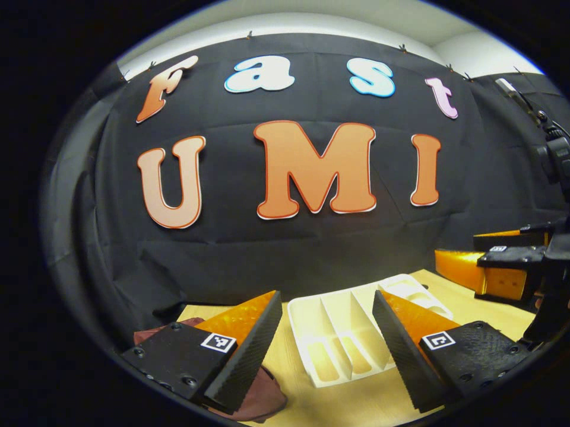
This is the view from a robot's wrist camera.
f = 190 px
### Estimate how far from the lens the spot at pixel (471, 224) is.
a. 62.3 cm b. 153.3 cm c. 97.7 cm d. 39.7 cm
a

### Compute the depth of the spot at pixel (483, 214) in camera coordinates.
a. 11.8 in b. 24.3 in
b

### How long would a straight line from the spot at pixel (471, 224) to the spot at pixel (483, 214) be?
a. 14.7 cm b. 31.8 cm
a

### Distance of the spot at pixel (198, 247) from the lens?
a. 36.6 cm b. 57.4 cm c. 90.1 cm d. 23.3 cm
b

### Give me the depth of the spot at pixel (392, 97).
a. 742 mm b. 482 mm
b

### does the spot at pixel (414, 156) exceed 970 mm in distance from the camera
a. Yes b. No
b

